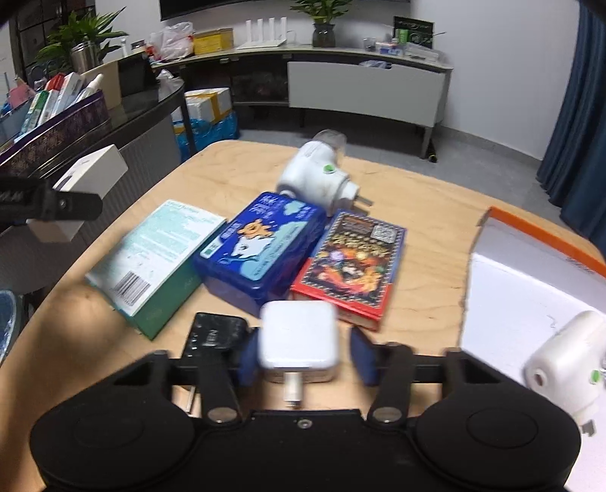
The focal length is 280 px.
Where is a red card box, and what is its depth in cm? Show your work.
Pixel: (352, 265)
Endpoints: (317, 245), (393, 281)
Size in the image = √((393 − 317)² + (281 − 245)²) = 84 px
Physical size ≈ 5.5 cm
Distance = focal length × physical size ÷ size in the image = 280 × 5.5 ÷ 84 = 18.3 cm
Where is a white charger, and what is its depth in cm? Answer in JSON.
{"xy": [299, 339], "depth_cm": 11.9}
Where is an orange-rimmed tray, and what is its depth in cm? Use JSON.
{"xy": [538, 242], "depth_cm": 16.6}
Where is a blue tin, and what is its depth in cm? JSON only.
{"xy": [261, 250], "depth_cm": 16.8}
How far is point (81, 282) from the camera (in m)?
0.192
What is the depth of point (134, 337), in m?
0.162
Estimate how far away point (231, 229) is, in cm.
18.1
